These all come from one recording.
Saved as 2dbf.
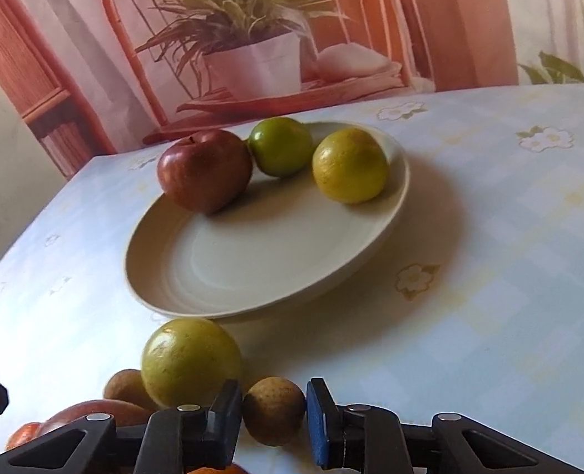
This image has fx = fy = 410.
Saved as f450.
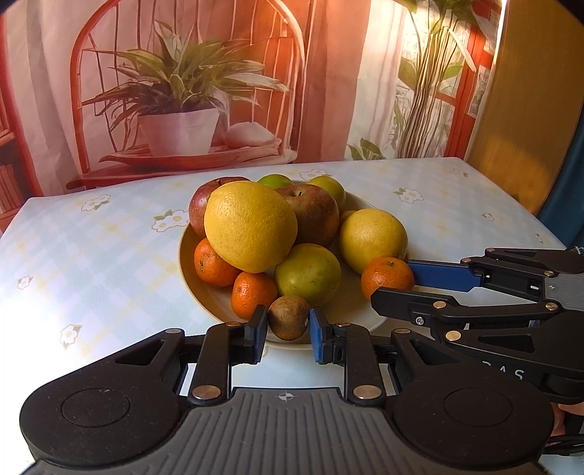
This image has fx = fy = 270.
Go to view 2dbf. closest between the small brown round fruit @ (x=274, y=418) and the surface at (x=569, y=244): the small brown round fruit @ (x=274, y=418)
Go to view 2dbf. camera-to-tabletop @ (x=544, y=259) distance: 18.9 centimeters
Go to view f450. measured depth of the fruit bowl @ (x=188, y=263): 18.9 centimeters
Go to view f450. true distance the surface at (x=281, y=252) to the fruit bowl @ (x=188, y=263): 7.5 centimeters
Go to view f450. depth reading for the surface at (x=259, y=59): 33.5 centimeters
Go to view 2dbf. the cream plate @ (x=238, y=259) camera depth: 26.9 centimeters
